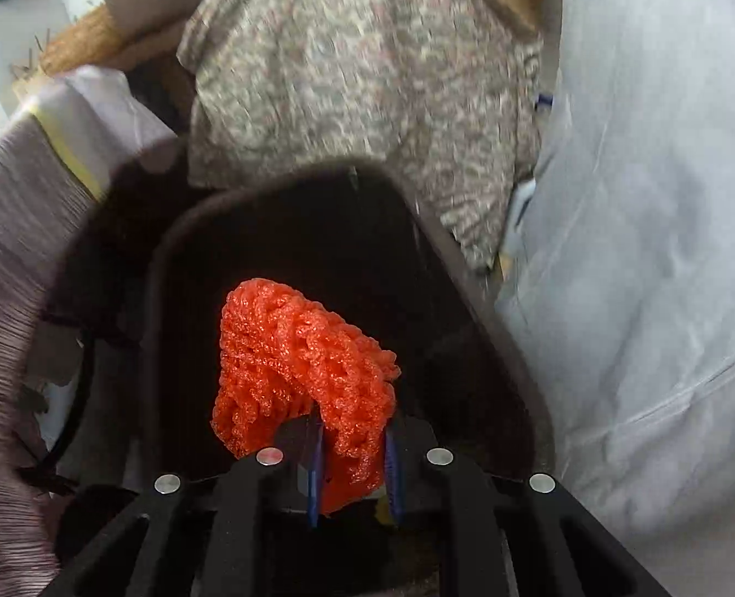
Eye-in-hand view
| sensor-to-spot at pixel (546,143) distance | 11 inches |
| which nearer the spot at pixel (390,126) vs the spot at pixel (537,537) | the spot at pixel (537,537) |
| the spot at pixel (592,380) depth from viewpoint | 8 inches |
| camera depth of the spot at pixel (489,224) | 23 inches |
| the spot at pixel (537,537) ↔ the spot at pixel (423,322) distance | 9 inches |
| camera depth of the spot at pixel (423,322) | 11 inches |
